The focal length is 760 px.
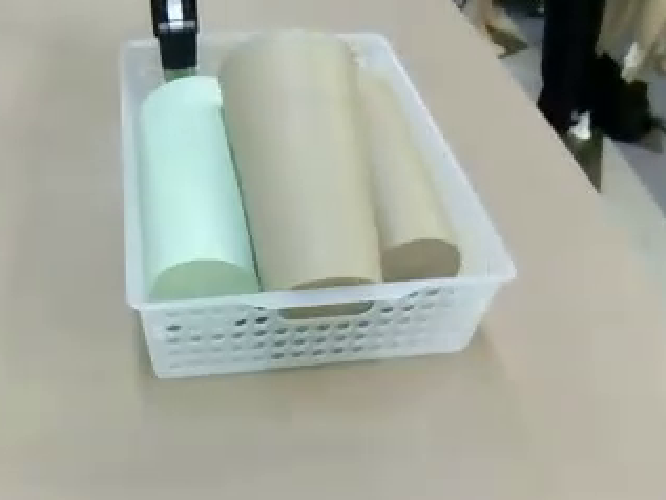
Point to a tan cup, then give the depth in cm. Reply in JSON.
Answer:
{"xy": [303, 158], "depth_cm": 41.1}

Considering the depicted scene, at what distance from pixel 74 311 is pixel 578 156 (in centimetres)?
195.4

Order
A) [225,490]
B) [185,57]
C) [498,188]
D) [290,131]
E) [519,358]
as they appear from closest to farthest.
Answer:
[225,490]
[290,131]
[519,358]
[185,57]
[498,188]

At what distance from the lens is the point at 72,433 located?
1.291 ft

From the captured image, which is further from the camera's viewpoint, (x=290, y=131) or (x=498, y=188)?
(x=498, y=188)

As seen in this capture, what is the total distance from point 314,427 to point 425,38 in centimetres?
49.4

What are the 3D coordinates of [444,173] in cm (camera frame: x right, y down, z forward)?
(7.3, -5.0, 49.4)

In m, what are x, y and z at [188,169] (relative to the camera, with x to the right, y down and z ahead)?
(-0.085, -0.048, 0.445)

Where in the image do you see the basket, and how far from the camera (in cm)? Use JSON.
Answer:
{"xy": [299, 328], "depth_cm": 41.7}

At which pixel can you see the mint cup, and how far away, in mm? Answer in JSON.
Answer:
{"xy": [190, 192], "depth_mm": 434}

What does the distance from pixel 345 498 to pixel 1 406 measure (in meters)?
0.20

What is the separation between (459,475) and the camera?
40.4 cm

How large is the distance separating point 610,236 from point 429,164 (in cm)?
16.5

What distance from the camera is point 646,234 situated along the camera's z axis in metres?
1.99

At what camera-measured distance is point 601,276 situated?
0.54 m

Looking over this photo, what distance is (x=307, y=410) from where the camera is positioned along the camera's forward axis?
425 mm

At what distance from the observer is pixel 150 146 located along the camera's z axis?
0.47m

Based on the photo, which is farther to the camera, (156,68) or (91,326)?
(156,68)

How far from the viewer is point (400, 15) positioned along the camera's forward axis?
2.675 ft

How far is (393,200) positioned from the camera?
1.483 feet
